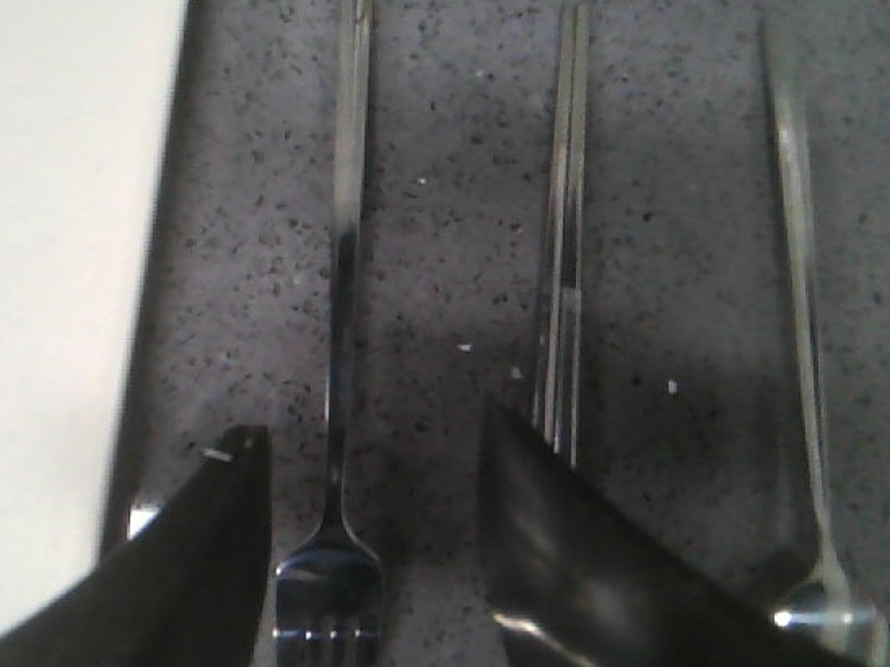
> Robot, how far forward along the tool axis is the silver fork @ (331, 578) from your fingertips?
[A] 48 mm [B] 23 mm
A
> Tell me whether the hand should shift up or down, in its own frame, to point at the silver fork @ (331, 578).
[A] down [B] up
A
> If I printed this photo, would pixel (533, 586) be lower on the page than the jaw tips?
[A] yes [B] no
A
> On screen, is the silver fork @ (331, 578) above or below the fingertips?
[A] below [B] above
A
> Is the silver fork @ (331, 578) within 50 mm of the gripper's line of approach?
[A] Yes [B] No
B
